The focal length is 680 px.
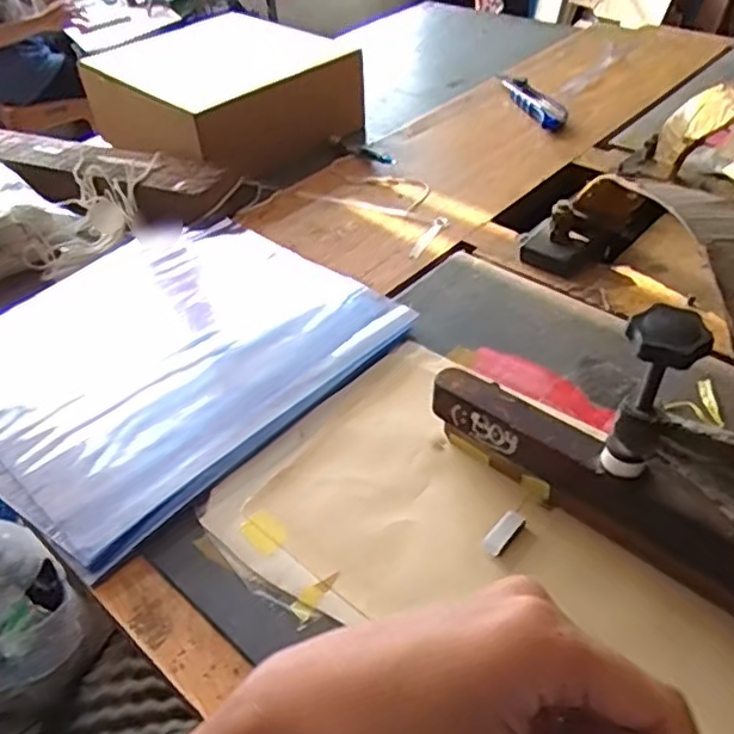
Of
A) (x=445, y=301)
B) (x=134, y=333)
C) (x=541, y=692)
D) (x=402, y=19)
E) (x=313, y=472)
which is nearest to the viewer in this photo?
(x=541, y=692)

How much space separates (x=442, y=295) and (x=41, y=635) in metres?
0.862

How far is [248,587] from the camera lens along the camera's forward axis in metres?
0.404

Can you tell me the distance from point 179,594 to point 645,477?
276 mm

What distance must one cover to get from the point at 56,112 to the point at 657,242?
237.6 cm

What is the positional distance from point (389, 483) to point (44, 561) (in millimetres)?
941

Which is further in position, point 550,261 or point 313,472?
point 550,261

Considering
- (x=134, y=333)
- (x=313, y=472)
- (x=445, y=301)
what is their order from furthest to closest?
(x=134, y=333)
(x=445, y=301)
(x=313, y=472)

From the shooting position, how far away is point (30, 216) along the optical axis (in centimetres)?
67.6

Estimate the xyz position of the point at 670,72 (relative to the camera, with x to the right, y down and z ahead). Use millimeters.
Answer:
(441, -428, 999)

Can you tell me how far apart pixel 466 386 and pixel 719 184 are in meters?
0.497

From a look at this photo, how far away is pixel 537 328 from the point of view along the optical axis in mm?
578

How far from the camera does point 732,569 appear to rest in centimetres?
35.0

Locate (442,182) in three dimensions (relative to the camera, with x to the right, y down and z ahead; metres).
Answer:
(0.085, -0.210, 0.776)

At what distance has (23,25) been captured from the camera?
7.412 ft

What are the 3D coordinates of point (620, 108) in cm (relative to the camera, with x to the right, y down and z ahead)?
(33.8, -34.6, 91.7)

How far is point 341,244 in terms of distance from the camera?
691 millimetres

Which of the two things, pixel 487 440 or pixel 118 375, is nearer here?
pixel 487 440

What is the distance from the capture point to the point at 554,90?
98.5 cm

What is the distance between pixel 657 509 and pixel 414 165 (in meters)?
0.544

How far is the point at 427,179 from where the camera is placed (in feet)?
2.550

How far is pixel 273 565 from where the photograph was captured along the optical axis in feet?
1.348

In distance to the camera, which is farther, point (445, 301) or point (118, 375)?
point (118, 375)
